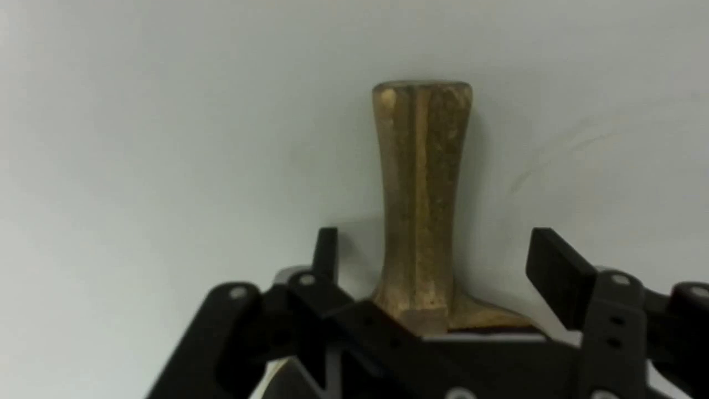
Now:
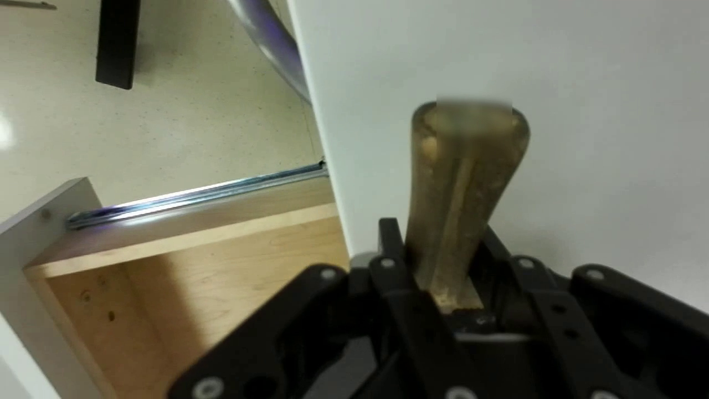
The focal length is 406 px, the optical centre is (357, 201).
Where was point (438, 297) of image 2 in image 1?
moved
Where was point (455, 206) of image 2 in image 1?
moved
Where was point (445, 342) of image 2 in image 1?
on the gripper
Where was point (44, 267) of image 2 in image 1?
out of view
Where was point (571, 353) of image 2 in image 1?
on the gripper
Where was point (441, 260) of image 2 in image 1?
moved
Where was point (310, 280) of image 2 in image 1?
on the gripper
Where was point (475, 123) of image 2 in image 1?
moved
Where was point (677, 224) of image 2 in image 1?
out of view
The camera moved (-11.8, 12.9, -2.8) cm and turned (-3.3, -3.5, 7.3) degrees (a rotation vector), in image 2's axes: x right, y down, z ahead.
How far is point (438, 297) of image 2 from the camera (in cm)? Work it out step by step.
In image 1: it moved, so can't triangulate
Depth ≈ 16.1 cm
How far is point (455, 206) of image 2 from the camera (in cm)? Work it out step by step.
In image 1: it moved, so can't triangulate
Depth ≈ 12.5 cm
